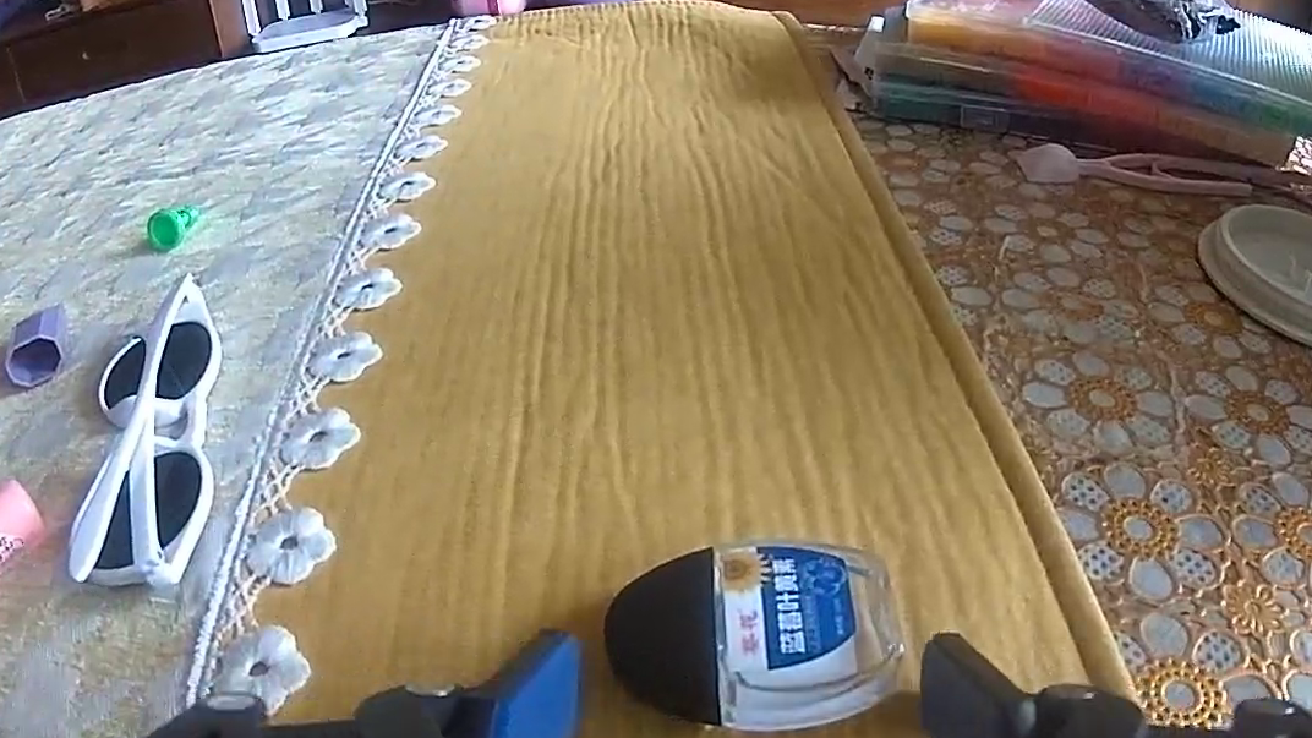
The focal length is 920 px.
From end to end, how long is the bottle?
Answer:
54 mm.
